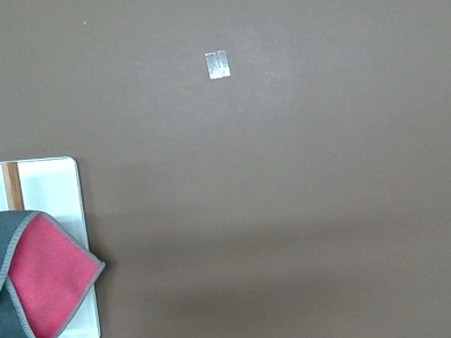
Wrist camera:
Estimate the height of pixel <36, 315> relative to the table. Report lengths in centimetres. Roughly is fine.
11
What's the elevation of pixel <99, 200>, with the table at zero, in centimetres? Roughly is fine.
0
